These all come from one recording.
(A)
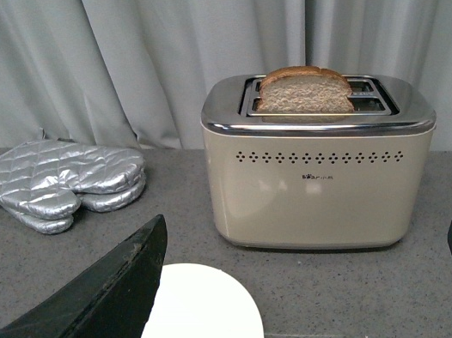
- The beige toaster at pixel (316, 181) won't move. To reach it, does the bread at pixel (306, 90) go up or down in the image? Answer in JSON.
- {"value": "down"}
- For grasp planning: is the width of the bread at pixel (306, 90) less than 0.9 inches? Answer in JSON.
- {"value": false}
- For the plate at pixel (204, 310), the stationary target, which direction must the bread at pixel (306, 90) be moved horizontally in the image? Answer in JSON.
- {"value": "left"}
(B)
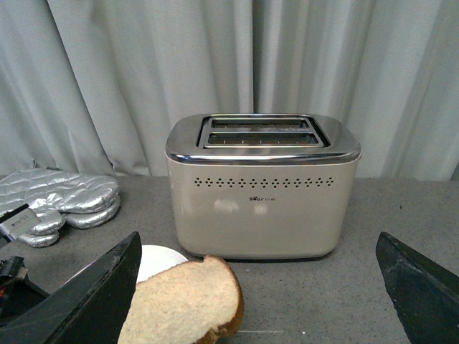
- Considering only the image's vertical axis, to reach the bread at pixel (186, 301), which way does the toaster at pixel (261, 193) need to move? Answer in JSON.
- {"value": "down"}
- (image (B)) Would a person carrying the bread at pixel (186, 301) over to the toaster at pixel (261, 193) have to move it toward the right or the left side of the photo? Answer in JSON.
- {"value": "right"}
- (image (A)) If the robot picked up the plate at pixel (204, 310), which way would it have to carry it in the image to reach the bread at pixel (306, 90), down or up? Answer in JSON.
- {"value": "up"}
